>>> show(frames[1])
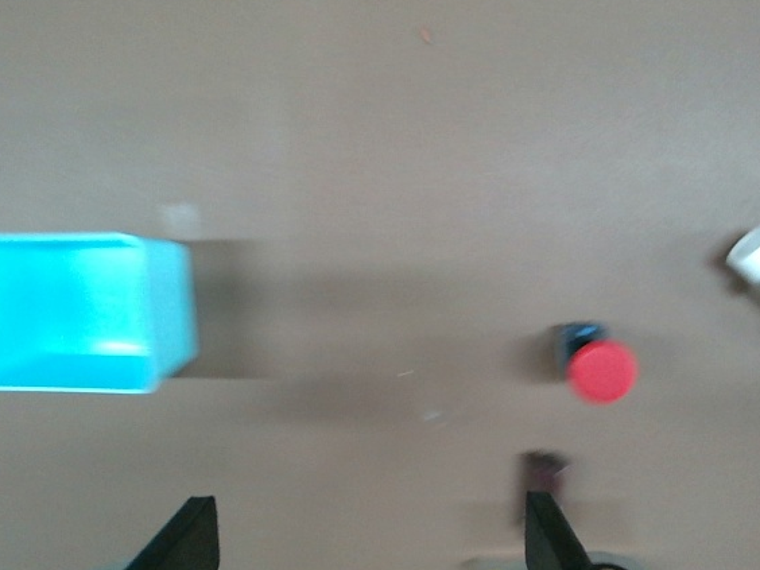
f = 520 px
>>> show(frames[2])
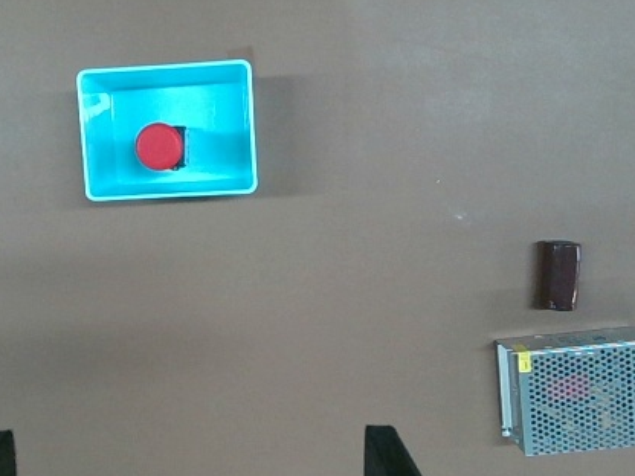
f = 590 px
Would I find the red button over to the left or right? Left.
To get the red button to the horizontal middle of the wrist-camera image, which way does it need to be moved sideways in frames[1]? Left.
